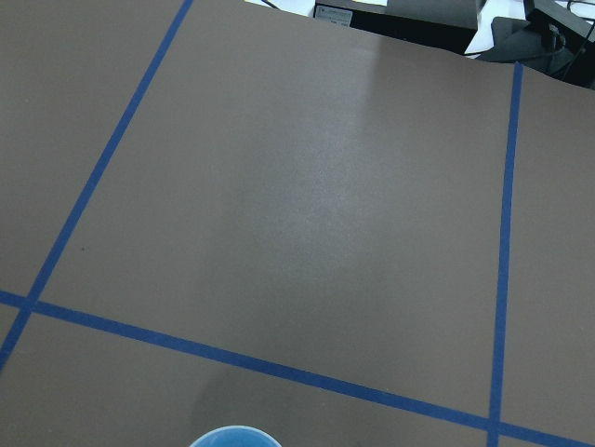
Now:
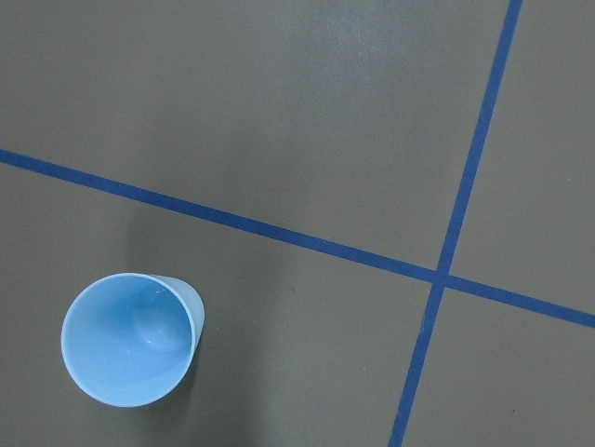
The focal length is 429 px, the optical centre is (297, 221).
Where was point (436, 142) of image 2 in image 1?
[469, 298]
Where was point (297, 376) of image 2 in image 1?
out of view
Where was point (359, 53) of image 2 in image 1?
[396, 227]
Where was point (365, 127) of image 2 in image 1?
[409, 287]
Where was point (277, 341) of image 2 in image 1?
out of view
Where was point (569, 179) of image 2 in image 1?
[584, 327]
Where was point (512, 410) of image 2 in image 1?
out of view
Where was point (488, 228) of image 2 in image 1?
[526, 375]
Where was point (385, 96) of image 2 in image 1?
[422, 261]
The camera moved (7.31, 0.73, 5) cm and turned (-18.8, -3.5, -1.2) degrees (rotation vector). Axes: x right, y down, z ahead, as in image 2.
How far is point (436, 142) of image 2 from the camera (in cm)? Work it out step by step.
Same point in image 1: (469, 298)
Lens distortion: small
Without the rotation = (469, 298) rotated by (18.8, 3.5, 1.2) degrees = (499, 160)
Shift in x = 499 - 436 = 63 px
Pixels from centre = 499 - 297 = 202 px
Depth = (focal length × move right - pixels from centre × move ahead) / shift = (429 × 7.31 - 202 × 5) / 63 = (3135.99 - 1010) / 63 = 2125.99 / 63 = 33.7 cm
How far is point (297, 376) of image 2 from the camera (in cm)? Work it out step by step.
Same point in image 1: out of view, so can't triangulate
Estimated depth ≈ 33.2 cm
